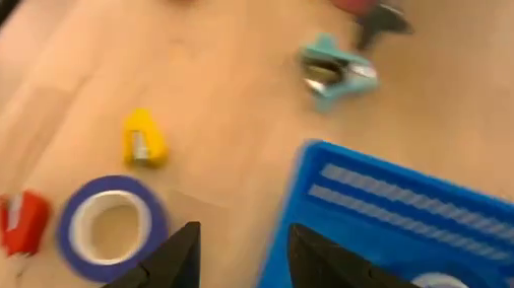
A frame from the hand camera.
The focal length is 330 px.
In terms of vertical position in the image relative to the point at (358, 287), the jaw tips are further up.
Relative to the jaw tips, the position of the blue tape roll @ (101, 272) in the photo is lower.
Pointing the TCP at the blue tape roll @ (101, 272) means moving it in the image down.
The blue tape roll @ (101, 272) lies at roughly 17.8cm from the camera.
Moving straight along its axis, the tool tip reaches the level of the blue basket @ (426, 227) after 7.3cm.
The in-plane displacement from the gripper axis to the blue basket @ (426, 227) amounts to 11.2cm to the right and 3.5cm down.
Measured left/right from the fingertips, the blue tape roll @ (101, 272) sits 7.3cm to the left.
